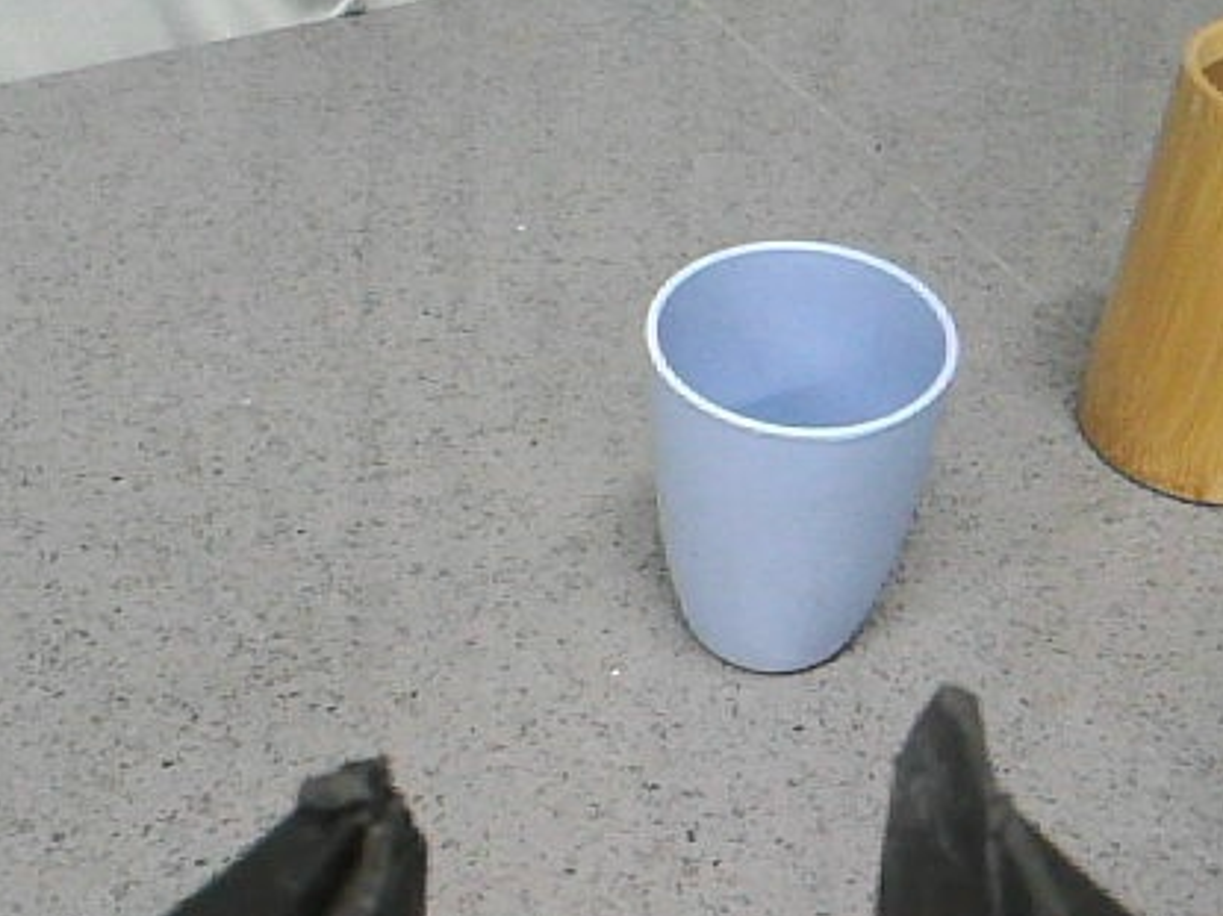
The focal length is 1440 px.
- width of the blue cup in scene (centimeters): 6.8
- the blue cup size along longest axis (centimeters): 11.8
